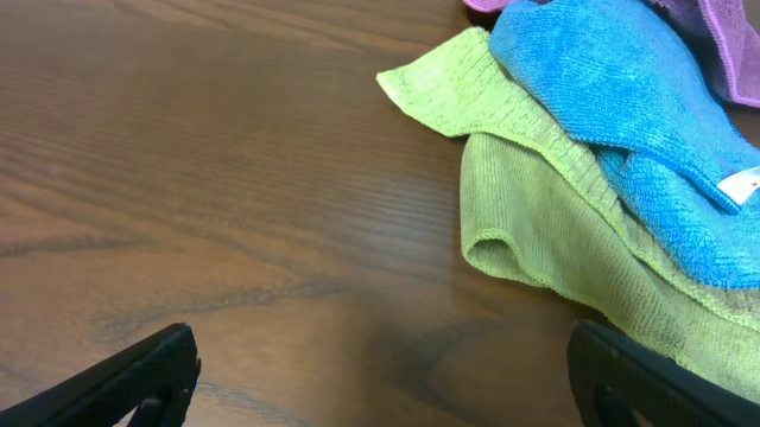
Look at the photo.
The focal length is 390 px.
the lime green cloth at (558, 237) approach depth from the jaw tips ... 0.100m
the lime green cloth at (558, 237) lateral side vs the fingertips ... right
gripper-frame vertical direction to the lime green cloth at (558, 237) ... down
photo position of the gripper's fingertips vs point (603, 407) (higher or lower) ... higher
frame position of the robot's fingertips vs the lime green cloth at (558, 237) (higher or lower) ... lower
